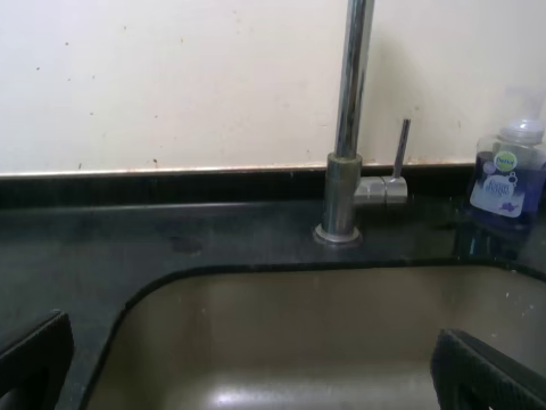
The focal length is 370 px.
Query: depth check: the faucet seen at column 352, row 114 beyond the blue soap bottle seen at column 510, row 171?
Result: No
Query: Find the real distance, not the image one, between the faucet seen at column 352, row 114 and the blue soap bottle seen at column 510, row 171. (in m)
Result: 0.200
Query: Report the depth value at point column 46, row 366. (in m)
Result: 0.082
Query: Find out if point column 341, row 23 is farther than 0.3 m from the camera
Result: Yes
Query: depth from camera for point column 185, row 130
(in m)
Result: 0.467
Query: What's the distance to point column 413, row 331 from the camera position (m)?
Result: 0.423
